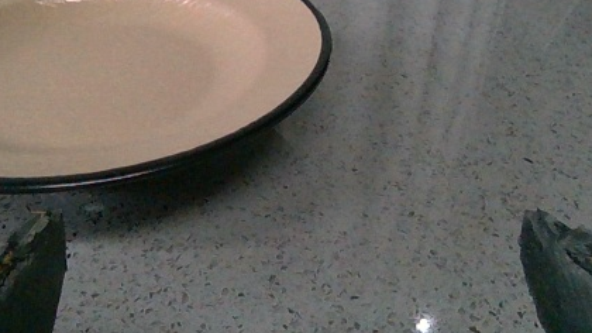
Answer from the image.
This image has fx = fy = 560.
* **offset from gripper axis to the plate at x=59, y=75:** Left by 10 centimeters, then down by 7 centimeters.
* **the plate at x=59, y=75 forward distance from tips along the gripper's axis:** 18 centimeters.
